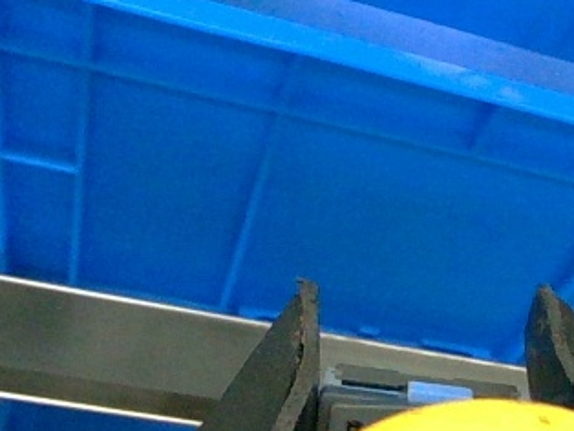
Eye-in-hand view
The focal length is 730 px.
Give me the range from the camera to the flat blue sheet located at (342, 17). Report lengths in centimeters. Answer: 53.8
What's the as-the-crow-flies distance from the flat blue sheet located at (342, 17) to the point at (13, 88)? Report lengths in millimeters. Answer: 332
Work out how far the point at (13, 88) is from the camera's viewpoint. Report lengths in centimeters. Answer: 25.1
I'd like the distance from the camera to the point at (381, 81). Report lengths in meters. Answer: 0.237
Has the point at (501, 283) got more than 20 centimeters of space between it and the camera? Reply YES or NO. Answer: YES
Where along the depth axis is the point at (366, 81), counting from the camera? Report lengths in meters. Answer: 0.237
